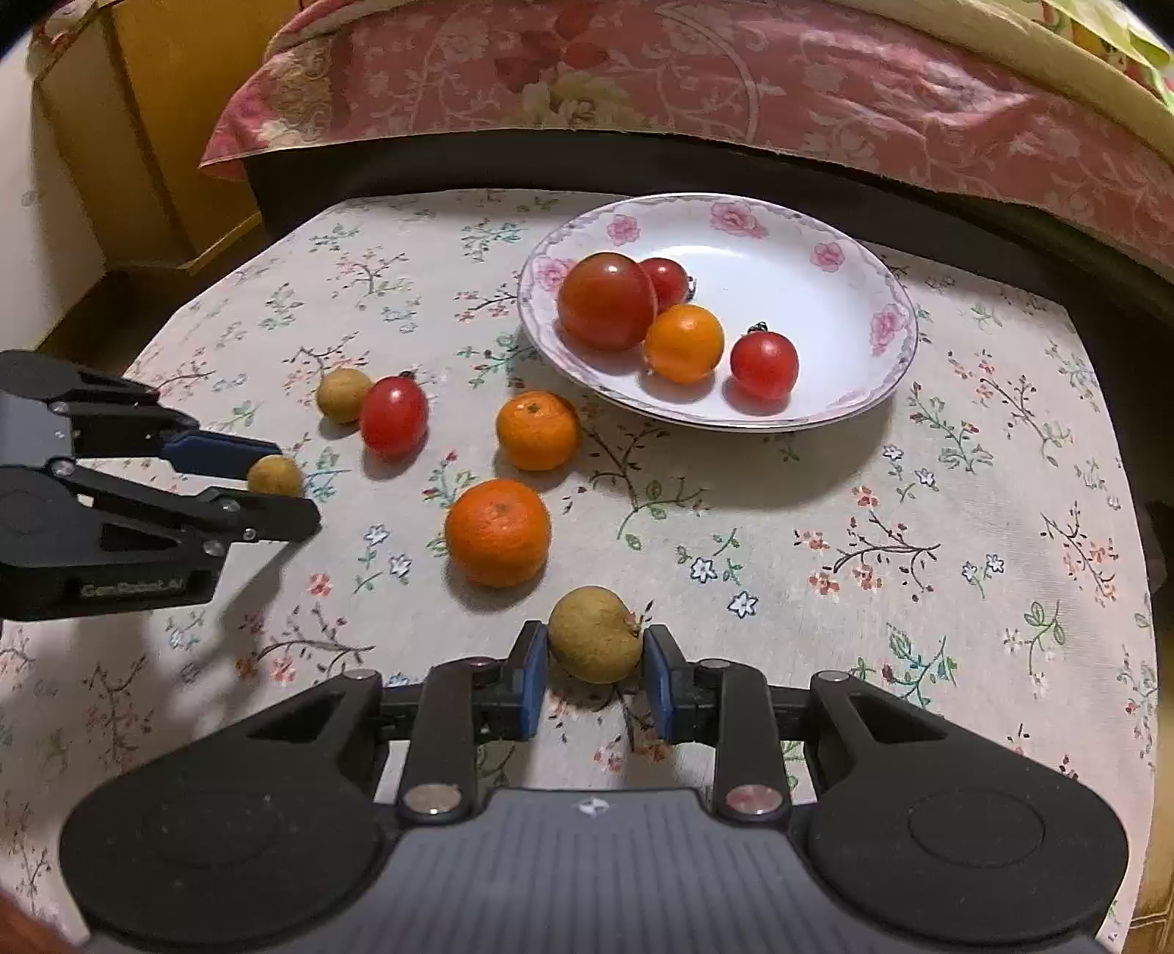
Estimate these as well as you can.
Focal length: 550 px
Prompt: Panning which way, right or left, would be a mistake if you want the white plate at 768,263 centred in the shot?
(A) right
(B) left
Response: (B) left

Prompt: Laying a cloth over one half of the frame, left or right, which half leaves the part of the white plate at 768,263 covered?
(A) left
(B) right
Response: (B) right

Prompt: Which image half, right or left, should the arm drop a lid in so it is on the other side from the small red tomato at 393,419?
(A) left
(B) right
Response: (B) right

